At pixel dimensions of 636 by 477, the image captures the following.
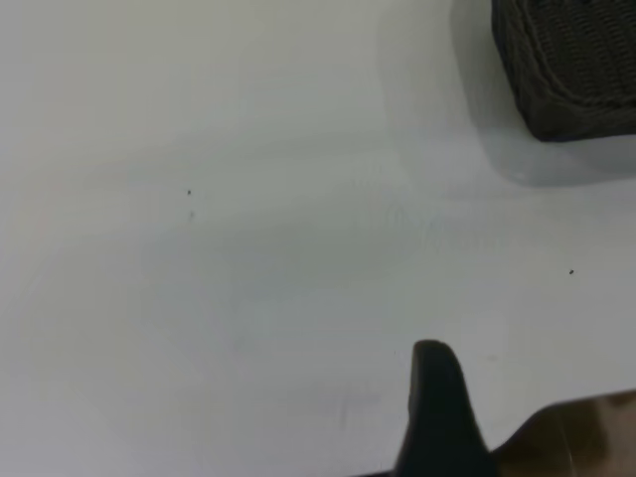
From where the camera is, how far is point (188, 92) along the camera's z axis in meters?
0.53

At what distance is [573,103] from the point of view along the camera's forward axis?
39.0 cm

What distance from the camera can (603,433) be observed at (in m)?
0.41

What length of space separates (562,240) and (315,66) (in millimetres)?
252

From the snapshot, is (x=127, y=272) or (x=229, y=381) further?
(x=127, y=272)

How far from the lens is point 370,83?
1.715 feet

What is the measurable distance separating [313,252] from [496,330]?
0.14 metres

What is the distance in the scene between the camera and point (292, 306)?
1.471ft

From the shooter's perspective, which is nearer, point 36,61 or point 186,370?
point 186,370

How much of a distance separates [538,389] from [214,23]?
0.41 metres

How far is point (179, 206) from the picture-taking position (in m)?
0.48

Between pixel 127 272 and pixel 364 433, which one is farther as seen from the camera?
pixel 127 272

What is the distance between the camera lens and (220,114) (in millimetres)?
515

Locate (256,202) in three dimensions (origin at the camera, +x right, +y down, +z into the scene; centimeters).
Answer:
(-5.4, -3.5, 48.3)

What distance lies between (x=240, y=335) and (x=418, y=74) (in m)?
0.27

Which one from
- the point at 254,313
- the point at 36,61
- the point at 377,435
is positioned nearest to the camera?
the point at 377,435

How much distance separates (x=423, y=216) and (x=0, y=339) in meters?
0.33

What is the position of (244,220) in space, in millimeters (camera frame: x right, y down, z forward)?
(-63, -20, 477)

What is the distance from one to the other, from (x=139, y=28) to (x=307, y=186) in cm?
22.2

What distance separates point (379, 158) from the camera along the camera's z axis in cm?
49.4

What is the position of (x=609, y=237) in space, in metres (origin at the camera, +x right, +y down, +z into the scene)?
(0.214, -0.007, 0.462)

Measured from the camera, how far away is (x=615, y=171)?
0.48 meters

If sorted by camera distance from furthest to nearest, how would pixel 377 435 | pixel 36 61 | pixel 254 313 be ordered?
1. pixel 36 61
2. pixel 254 313
3. pixel 377 435
